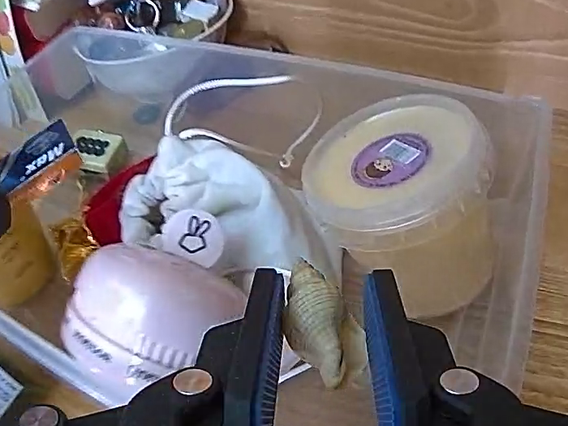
### To move the view from the beige seashell over to the pink round gadget, should the frame pan right or left?
[1] right [2] left
2

### If the frame were rotated by two half-turns, where would the beige seashell sit relative to the pink round gadget, left or right?
[1] left [2] right
2

### To crop the white drawstring pouch out of the photo while keeping the beige seashell, which edge should you trim from: top or bottom?
[1] top [2] bottom
1

### Compared with the beige seashell, does the white drawstring pouch have more room between it and the photo's top edge?
[1] yes [2] no
2

### Dragging both straight at the camera, does the pink round gadget reach it after the white drawstring pouch?
[1] yes [2] no
2

